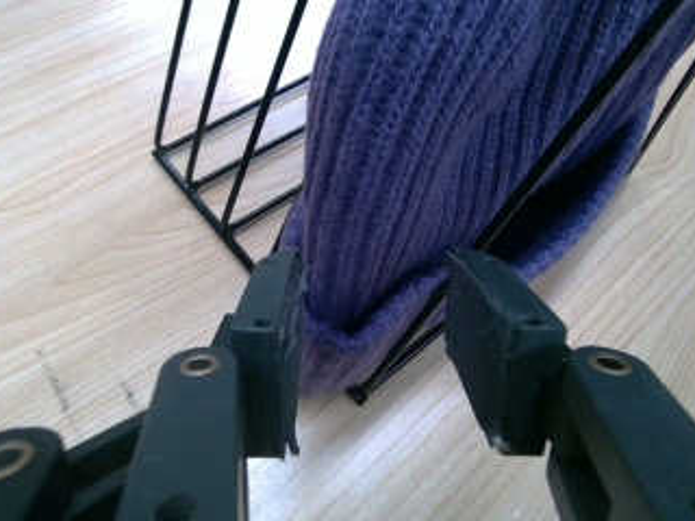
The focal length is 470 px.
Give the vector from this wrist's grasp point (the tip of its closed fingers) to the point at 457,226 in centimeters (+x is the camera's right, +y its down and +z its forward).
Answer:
(2.6, -1.7, 2.1)

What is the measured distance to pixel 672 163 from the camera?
0.259 meters

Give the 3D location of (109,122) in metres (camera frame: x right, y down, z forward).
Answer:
(-0.127, -0.074, 0.246)

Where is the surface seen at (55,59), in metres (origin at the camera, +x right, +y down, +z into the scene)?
(-0.172, -0.119, 0.269)

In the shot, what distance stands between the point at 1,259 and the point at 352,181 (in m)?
0.181

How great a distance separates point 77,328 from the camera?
0.612 feet

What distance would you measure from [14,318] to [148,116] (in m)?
0.123

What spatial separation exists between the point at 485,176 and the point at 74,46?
272 millimetres

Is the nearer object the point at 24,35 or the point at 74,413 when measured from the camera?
the point at 74,413

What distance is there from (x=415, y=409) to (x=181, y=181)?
0.148 metres

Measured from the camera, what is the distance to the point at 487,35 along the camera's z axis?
92mm

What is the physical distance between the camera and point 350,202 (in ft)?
0.355

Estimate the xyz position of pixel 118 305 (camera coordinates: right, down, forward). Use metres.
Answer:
(-0.096, 0.019, 0.193)

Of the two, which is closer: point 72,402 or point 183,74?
point 72,402

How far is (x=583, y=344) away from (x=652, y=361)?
0.093 feet

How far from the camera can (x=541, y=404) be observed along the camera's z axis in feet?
0.228

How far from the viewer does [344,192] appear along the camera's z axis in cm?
10.7

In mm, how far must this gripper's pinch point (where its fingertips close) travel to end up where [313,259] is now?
16

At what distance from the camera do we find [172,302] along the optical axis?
0.196 metres

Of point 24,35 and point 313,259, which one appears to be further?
point 24,35

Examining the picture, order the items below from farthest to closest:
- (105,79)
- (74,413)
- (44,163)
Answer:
1. (105,79)
2. (44,163)
3. (74,413)

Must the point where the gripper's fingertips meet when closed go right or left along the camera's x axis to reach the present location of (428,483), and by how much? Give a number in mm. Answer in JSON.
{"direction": "right", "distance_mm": 24}

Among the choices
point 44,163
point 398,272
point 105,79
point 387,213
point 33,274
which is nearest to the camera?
point 387,213

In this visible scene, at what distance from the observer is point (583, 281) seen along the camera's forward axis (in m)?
0.216

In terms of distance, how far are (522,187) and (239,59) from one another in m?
0.219

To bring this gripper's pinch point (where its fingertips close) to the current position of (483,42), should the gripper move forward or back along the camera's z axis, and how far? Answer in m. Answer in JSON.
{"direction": "back", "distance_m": 0.022}

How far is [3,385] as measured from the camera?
0.567 feet
